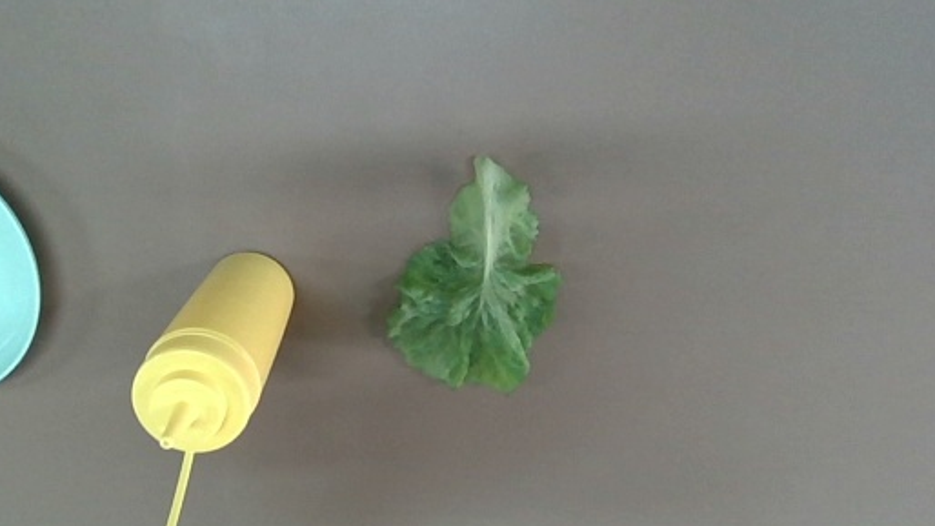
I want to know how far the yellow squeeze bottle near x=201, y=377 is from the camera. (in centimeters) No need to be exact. ~35 centimeters
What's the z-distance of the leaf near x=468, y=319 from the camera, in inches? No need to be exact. ~20 inches
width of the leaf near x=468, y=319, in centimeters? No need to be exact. ~11 centimeters
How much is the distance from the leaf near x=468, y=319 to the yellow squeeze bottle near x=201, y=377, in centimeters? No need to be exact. ~21 centimeters
